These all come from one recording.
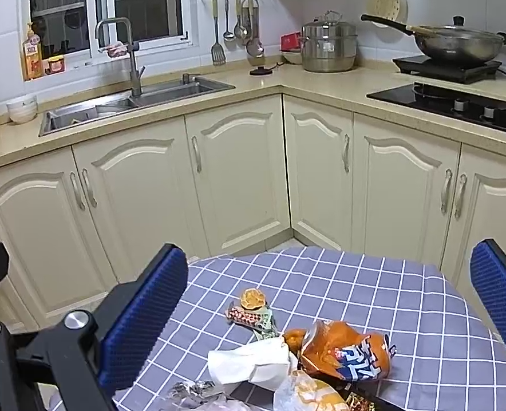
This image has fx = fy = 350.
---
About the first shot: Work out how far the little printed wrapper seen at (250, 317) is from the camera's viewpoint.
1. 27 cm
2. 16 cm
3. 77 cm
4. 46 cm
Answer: 4
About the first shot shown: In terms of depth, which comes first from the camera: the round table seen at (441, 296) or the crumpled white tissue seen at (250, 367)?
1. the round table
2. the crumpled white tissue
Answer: 2
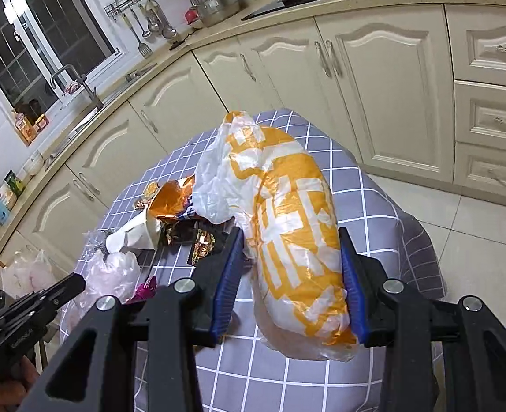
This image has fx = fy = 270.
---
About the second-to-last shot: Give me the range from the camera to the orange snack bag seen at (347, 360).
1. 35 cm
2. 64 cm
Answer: 1
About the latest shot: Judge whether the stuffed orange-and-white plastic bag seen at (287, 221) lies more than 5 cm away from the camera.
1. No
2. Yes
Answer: 2
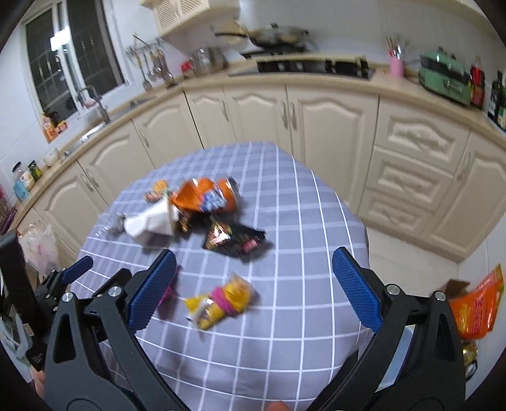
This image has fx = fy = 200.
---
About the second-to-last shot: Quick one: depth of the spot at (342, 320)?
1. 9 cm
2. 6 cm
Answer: 1
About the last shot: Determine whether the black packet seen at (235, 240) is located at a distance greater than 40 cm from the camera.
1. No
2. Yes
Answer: 1
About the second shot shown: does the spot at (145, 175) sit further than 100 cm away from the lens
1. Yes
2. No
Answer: 2
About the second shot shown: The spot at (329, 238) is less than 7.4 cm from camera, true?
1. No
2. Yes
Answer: 1
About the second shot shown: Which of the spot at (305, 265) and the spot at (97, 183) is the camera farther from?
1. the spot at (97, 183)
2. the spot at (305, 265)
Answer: 1
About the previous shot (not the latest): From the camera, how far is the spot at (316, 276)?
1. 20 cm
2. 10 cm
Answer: 2
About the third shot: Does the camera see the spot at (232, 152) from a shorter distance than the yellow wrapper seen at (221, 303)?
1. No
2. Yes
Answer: 1
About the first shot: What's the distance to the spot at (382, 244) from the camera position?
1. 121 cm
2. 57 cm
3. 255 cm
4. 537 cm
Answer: 1
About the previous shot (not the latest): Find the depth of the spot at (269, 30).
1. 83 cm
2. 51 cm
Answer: 1
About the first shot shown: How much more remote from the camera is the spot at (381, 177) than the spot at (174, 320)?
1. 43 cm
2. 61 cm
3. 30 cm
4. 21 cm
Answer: 2
